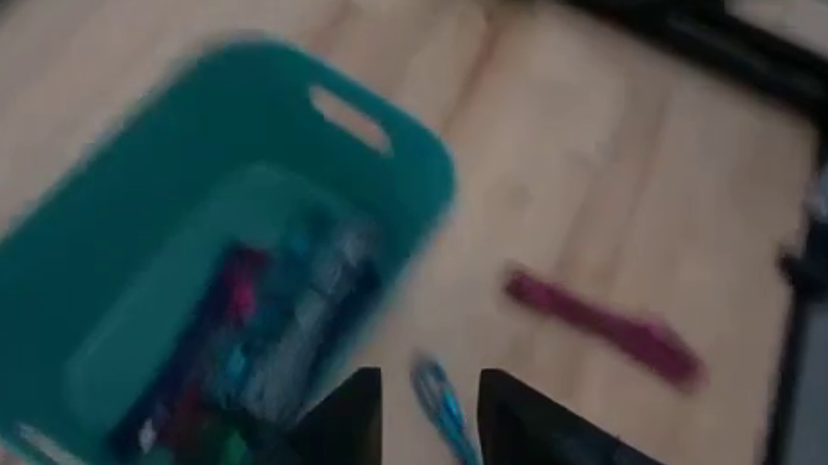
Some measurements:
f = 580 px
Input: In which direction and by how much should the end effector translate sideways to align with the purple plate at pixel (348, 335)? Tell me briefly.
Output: This photo doesn't show any purple plate.
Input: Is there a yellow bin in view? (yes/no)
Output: No.
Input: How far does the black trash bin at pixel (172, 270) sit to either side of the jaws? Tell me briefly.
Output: I don't see a black trash bin.
